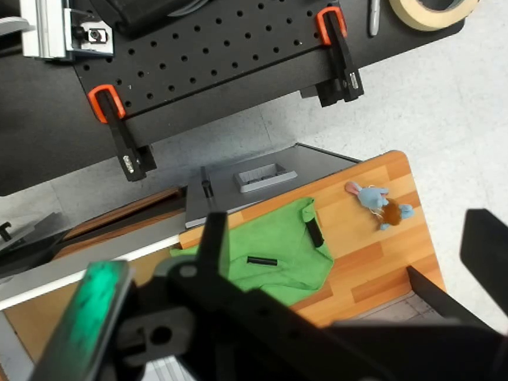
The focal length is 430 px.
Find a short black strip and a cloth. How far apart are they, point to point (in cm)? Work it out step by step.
Short black strip: at (265, 261), depth ~ 68.2 cm
Cloth: at (273, 238), depth ~ 68.6 cm
Gap across the image ~ 3.9 cm
Depth gap = 68.6 - 68.2 = 0.4 cm
Total distance = sqrt(gap across the image**2 + depth gap**2) = sqrt(3.9**2 + 0.4**2) = 3.9 cm
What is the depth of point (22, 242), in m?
1.120
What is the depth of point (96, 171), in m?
1.208
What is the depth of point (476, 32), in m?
1.292
